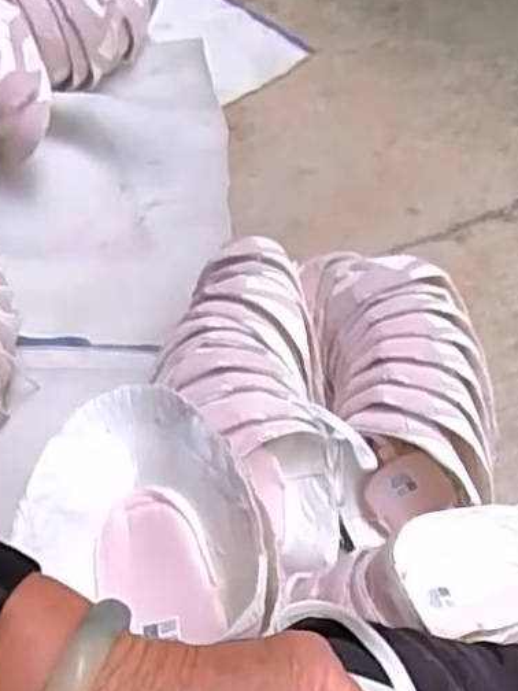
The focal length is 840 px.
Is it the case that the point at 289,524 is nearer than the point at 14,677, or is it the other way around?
the point at 14,677

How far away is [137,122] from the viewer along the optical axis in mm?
1238

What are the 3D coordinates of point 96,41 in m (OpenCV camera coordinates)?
(-0.215, -0.406, 1.246)

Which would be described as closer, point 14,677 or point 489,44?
point 14,677

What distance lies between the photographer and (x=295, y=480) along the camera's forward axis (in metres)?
0.783

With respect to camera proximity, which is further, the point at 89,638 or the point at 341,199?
the point at 341,199

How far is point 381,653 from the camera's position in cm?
35.9

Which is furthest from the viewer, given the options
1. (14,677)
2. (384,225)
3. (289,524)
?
(384,225)

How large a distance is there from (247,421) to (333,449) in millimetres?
98

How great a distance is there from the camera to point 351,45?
1.424 meters

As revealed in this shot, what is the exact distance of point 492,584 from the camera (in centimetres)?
63.2

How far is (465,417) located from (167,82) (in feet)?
2.577

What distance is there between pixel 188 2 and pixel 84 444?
1.138m

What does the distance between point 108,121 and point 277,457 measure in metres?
0.658

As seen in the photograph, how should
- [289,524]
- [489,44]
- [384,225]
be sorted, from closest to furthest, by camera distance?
[289,524] → [384,225] → [489,44]

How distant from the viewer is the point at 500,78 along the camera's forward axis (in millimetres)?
1353

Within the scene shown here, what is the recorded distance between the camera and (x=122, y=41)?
1.280 meters

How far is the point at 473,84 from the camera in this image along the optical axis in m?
1.348

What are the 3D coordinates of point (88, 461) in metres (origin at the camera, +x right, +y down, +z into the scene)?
(-0.108, 0.077, 0.548)

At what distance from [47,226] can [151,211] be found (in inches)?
5.22

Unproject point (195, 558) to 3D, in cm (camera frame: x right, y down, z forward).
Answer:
(-4.0, 13.6, 52.3)

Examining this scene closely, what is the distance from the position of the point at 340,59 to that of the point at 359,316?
2.253 ft

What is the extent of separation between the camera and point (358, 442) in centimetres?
75.5
